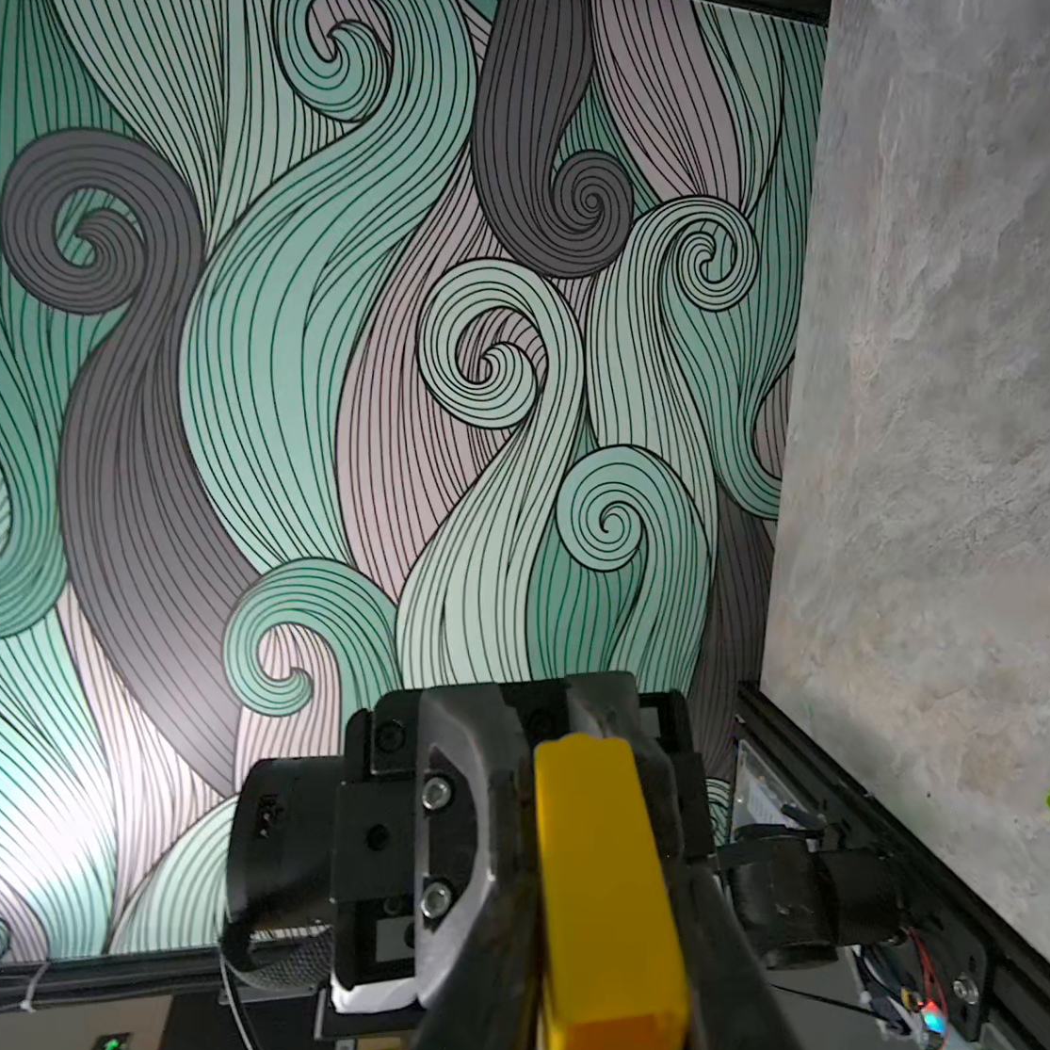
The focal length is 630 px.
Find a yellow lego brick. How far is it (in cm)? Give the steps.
Pixel: (614, 979)
Edge pixels: (544, 923), (672, 919)
Apparent size = √((672 - 544)² + (923 - 919)²) = 128 px
Physical size ≈ 1.5 cm
Distance from the camera = focal length · physical size / apparent size = 630 · 1.5 / 128 = 7.4 cm
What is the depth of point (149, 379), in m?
0.624
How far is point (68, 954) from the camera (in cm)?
70.3
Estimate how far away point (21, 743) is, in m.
0.655
